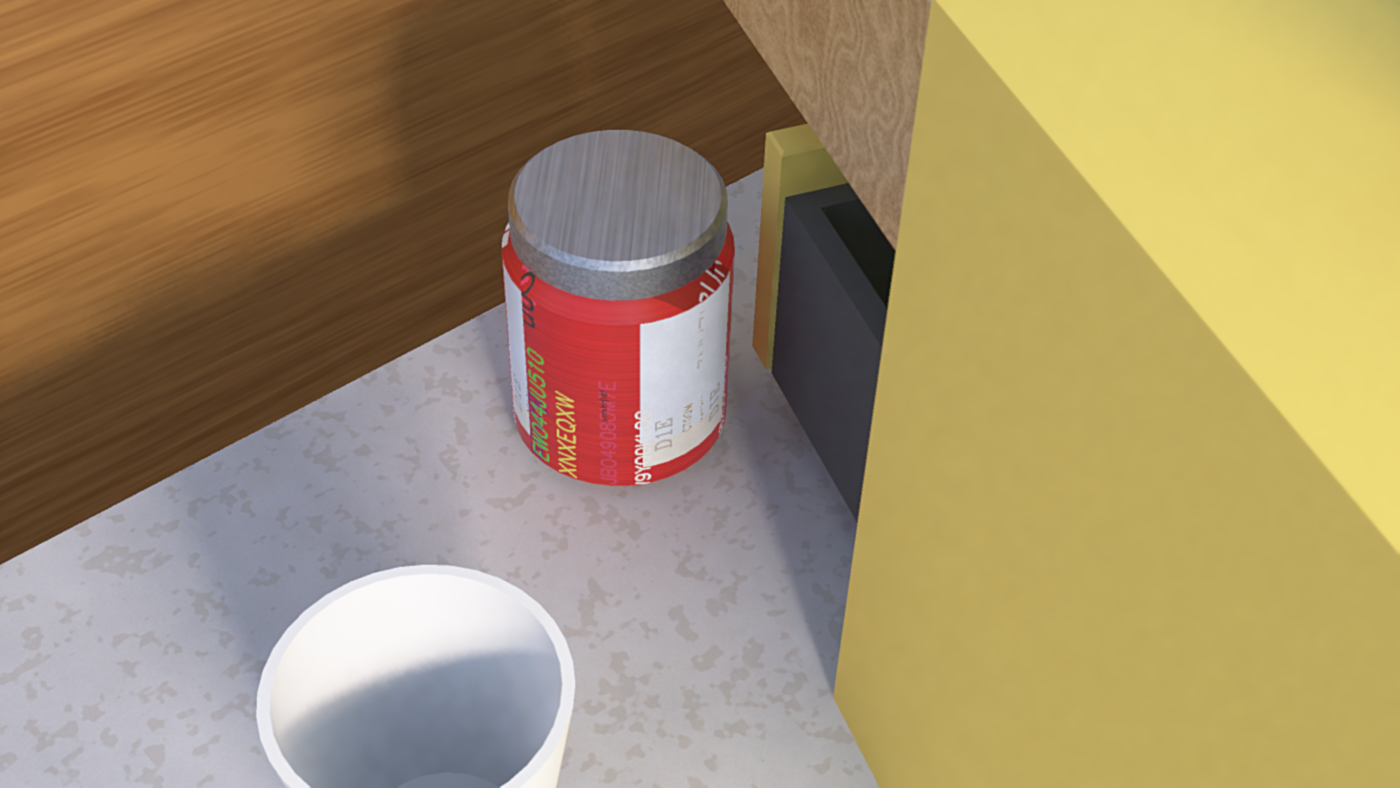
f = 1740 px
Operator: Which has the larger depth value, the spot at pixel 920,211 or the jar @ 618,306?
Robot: jar @ 618,306
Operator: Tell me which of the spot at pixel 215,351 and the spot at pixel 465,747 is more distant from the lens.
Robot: spot at pixel 215,351
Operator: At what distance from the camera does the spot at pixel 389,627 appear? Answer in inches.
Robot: 17
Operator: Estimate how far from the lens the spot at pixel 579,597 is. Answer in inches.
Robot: 21
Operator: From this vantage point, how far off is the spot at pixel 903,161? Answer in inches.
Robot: 17
